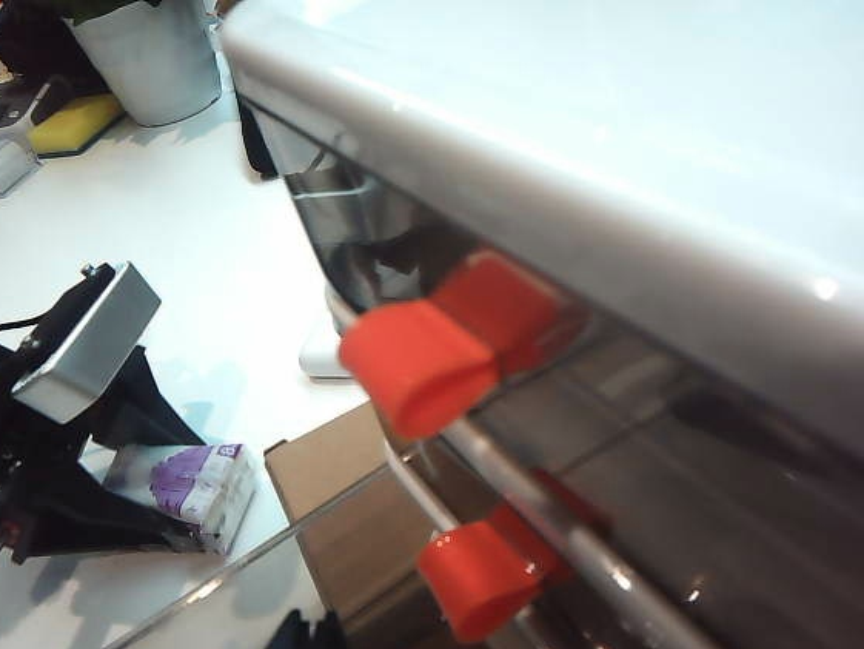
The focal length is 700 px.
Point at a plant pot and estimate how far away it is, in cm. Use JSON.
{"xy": [153, 53], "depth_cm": 77.6}
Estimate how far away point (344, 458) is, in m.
0.251
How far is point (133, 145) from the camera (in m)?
0.819
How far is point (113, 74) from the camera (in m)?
0.805
